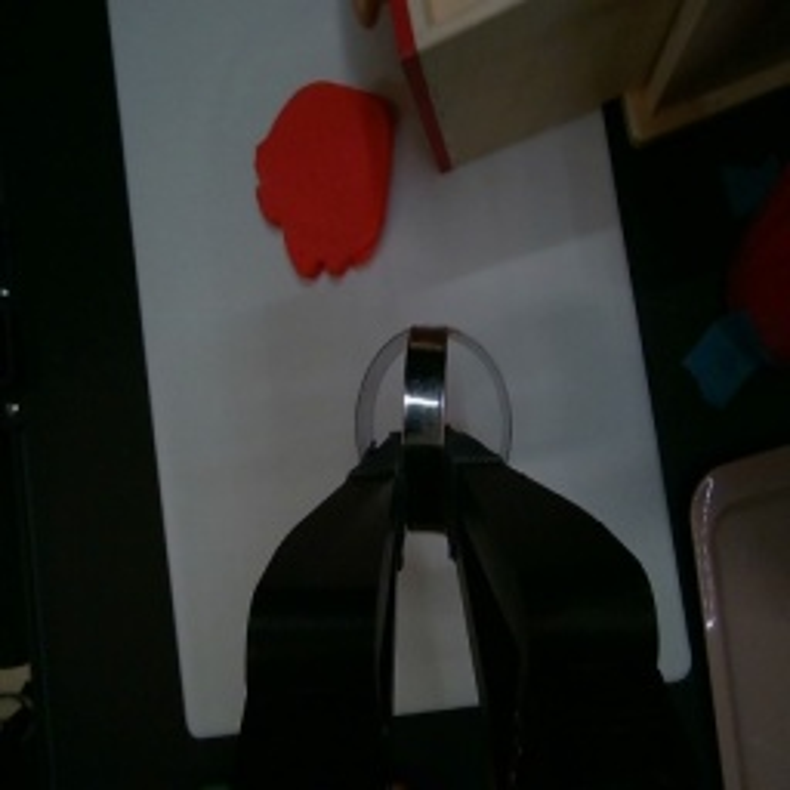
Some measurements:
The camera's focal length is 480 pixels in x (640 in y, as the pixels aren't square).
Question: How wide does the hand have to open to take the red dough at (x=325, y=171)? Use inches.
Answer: 2.7 inches

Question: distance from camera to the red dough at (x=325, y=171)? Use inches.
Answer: 9.3 inches

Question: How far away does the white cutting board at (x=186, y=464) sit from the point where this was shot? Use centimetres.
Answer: 25.2 centimetres

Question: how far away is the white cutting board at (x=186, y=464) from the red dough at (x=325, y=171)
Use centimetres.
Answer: 13.4 centimetres

